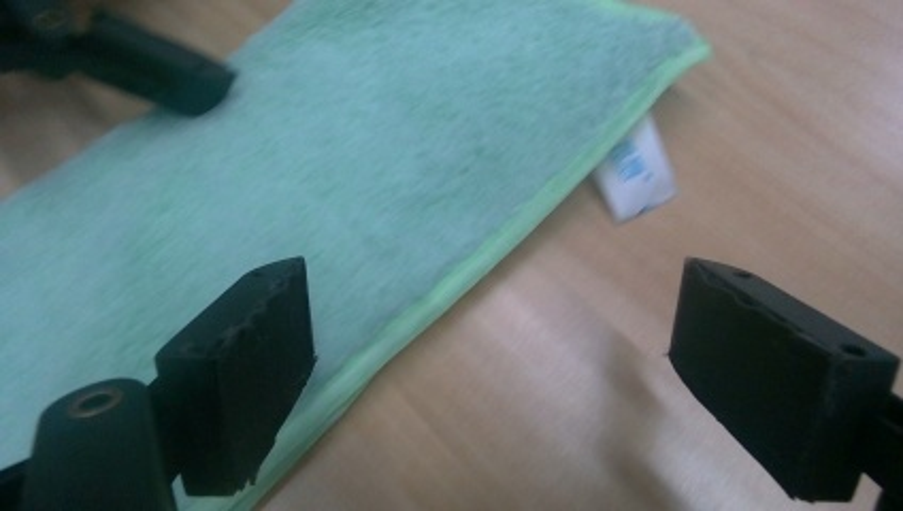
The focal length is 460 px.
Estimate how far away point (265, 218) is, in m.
0.14
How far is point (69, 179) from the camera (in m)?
0.15
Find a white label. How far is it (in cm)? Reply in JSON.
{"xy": [637, 173], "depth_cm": 14.4}
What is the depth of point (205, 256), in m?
0.14
